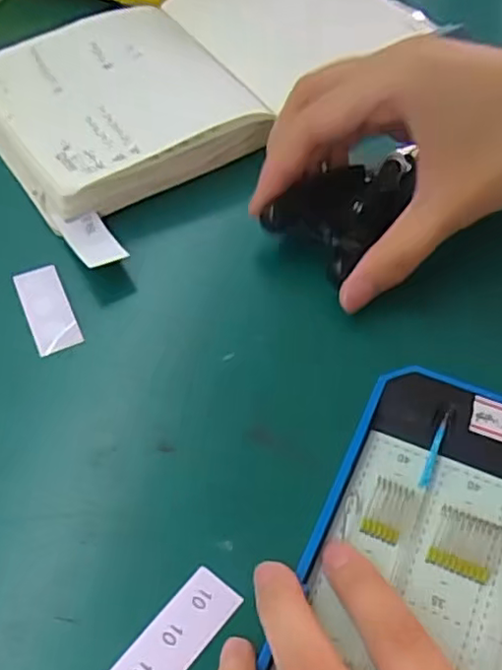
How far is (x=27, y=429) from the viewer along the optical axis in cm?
23.5

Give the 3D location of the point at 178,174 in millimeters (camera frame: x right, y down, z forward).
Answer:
(-35, -77, 311)

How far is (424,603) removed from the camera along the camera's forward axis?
0.188 metres

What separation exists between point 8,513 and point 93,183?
14.7cm

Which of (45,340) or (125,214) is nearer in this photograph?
(45,340)

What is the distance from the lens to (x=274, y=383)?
0.246m

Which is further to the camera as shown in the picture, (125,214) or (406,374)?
(125,214)

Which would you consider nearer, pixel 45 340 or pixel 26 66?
pixel 45 340

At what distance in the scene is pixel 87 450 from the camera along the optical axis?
0.229 meters

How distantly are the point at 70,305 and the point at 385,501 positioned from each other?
0.154 metres

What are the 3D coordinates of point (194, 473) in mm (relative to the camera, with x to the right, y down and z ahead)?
(-21, 51, 224)

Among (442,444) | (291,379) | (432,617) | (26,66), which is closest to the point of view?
(432,617)

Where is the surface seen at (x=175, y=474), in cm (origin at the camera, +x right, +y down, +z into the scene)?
(-2.8, 5.1, 22.3)

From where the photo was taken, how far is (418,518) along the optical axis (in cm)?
20.4

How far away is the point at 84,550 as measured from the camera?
206 millimetres

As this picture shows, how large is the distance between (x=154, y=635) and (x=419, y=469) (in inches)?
4.17

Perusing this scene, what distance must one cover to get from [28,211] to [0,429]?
0.404 feet

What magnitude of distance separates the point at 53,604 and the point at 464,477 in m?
0.146

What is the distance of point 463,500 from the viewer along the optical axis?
0.209 metres

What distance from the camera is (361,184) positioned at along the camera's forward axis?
291mm

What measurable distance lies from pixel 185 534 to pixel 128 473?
0.033 meters

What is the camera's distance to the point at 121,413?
0.239 metres

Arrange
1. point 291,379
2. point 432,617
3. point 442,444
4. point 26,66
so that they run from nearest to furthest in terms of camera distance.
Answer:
1. point 432,617
2. point 442,444
3. point 291,379
4. point 26,66
